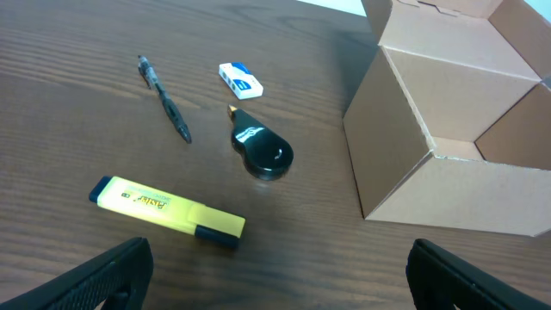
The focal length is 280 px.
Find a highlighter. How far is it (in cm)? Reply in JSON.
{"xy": [119, 195], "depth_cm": 20.6}
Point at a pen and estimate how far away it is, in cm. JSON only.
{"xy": [146, 70], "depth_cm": 30.7}
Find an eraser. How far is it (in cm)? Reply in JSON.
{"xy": [242, 82], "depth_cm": 31.7}
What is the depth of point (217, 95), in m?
0.319
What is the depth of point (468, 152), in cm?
35.0
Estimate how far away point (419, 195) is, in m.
0.221
